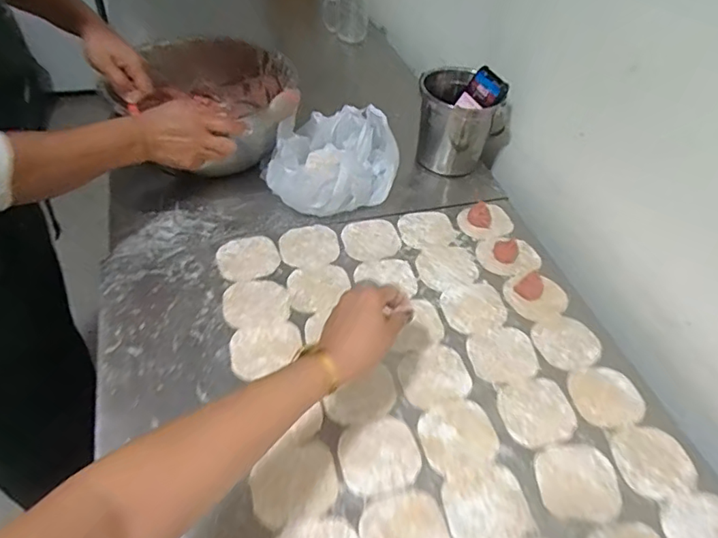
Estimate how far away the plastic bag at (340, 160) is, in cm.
82.2
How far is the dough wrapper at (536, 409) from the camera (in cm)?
60.6
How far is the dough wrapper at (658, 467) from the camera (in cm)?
57.2
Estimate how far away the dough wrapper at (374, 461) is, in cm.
55.8
